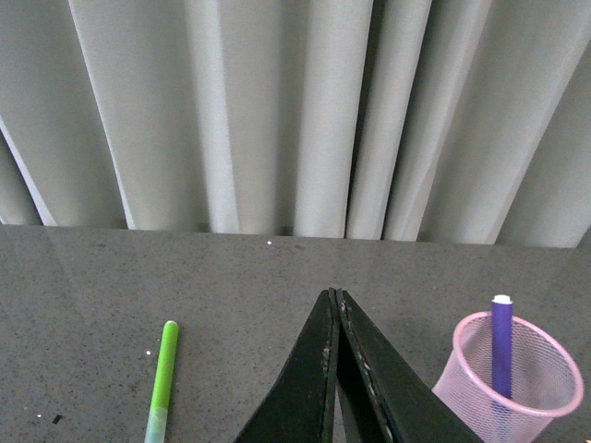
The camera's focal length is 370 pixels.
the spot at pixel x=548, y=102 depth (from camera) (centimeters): 43.1
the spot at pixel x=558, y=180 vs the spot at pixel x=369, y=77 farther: spot at pixel x=558, y=180
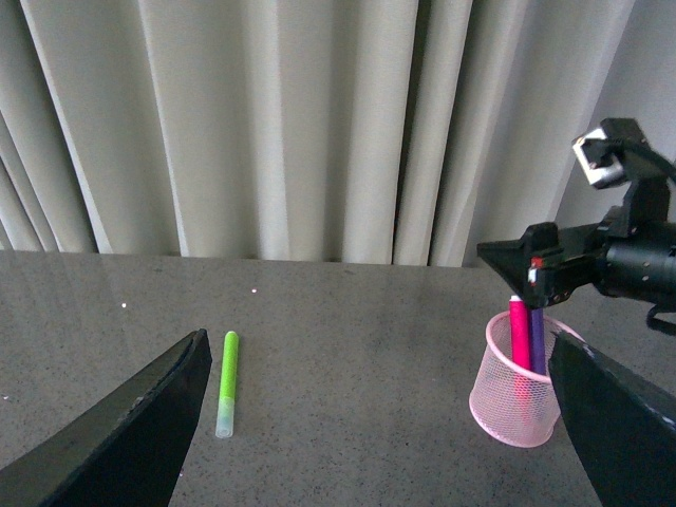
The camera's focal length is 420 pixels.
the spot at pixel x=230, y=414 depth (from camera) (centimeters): 40.2
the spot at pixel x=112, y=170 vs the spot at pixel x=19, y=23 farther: spot at pixel x=112, y=170
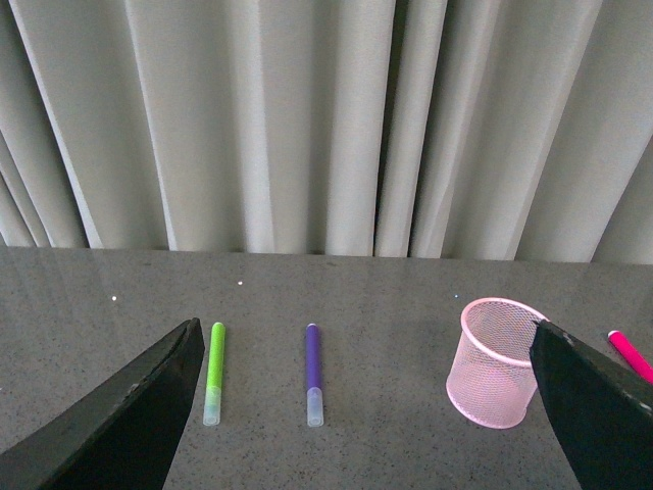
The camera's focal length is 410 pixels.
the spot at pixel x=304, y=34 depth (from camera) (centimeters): 50.3
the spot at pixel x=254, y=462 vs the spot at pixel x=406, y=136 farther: spot at pixel x=406, y=136
